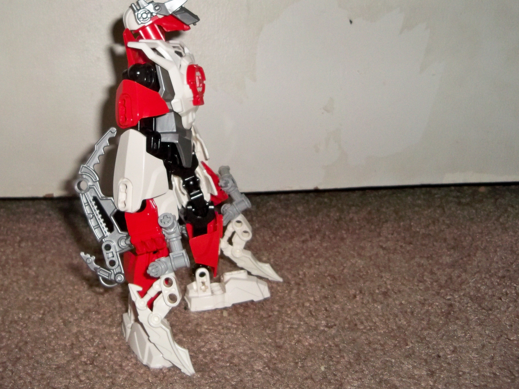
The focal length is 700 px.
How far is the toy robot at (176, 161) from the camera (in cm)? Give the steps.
Opposite edges: (169, 0), (192, 373)
Physical span ≈ 20.9 cm
Span in pixels = √((192 - 169)² + (373 - 0)²) = 374 px
Distance = focal length · physical span / span in pixels = 700 · 20.9 / 374 = 39.1 cm
